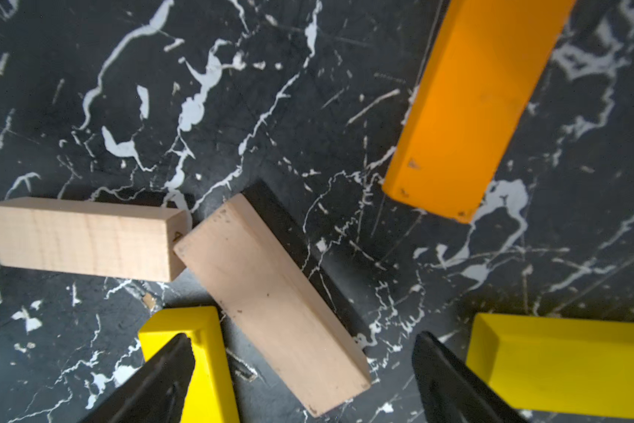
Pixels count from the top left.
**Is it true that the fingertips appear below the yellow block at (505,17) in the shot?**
yes

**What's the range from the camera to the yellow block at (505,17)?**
approx. 6.9 cm

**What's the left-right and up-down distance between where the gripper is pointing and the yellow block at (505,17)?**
right: 5.5 cm, up: 10.0 cm

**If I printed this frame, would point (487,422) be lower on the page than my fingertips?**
yes

